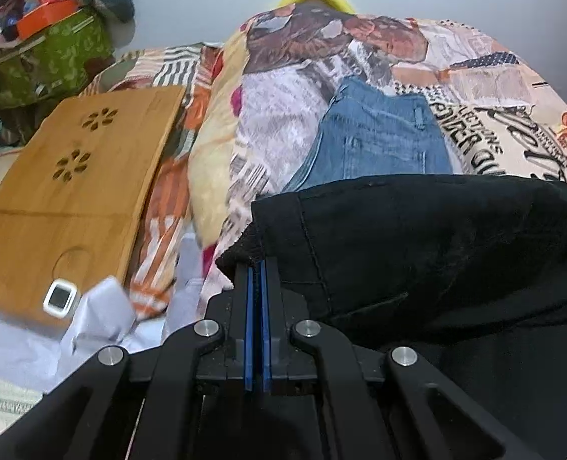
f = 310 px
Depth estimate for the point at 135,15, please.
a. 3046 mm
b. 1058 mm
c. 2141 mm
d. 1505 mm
b
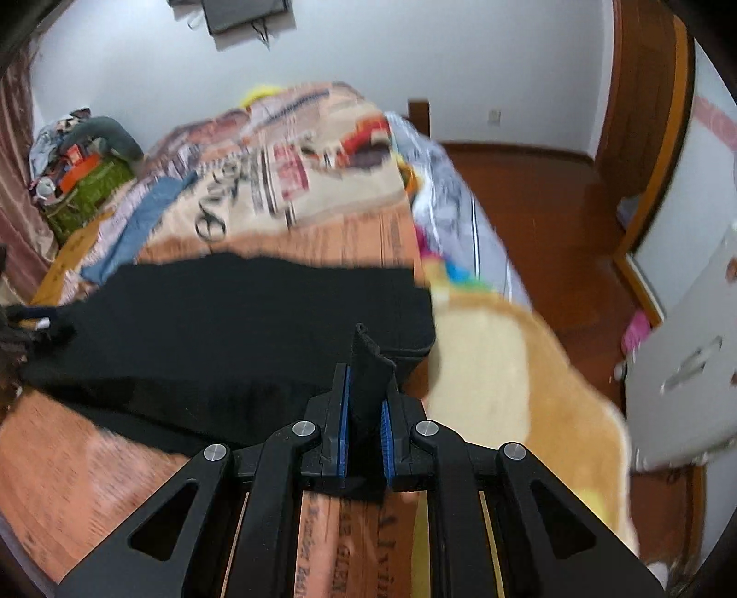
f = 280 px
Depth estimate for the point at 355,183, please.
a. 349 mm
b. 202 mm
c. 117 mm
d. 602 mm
a
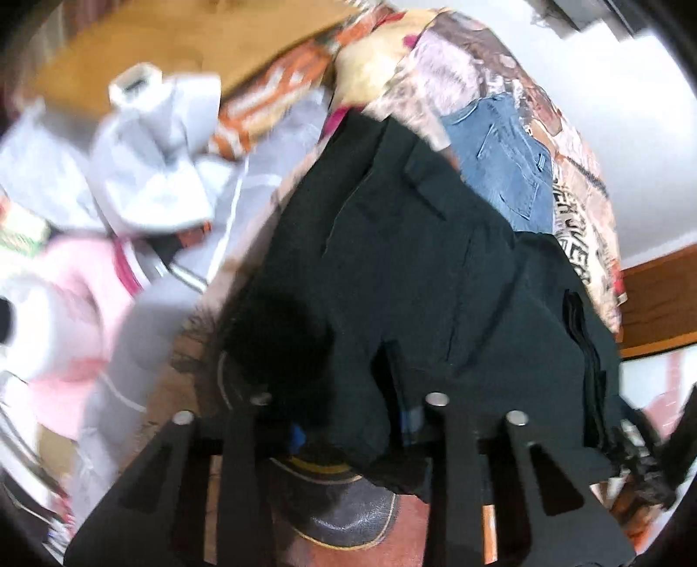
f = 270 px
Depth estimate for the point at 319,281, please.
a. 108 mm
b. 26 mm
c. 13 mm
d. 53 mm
a
